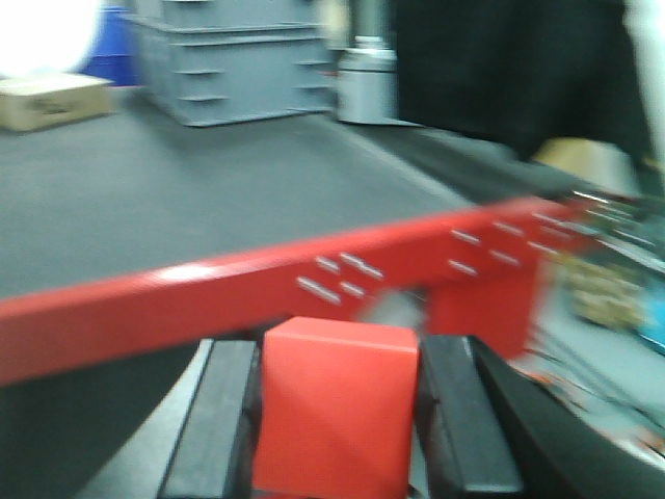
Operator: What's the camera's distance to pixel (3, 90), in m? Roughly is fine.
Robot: 1.25 meters
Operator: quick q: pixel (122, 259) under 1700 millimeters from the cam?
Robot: yes
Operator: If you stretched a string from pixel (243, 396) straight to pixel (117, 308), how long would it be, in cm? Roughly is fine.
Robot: 62 centimeters
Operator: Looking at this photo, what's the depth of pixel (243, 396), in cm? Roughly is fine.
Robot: 9 centimeters
